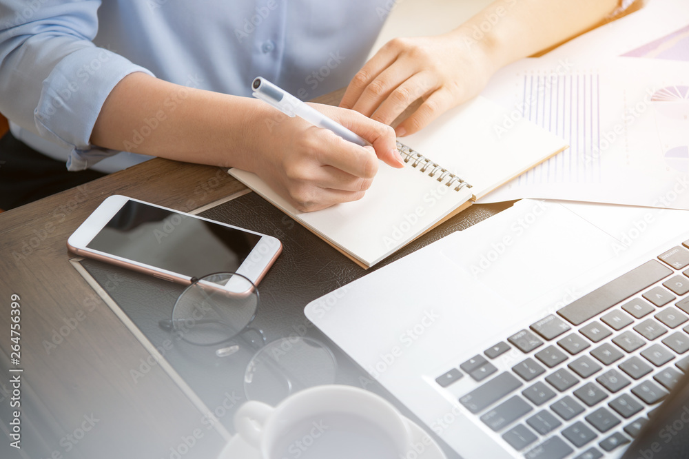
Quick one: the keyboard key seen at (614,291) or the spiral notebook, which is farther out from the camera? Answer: spiral notebook
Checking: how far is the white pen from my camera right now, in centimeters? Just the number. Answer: 50.6
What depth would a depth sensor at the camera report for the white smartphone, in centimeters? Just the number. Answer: 50.0
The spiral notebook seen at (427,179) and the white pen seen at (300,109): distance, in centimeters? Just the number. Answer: 11.6
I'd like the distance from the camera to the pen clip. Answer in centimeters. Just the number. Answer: 49.1
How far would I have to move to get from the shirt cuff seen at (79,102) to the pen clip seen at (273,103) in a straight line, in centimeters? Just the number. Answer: 18.0
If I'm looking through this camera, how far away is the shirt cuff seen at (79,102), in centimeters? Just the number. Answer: 56.8
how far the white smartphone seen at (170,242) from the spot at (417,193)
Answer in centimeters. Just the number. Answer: 18.6
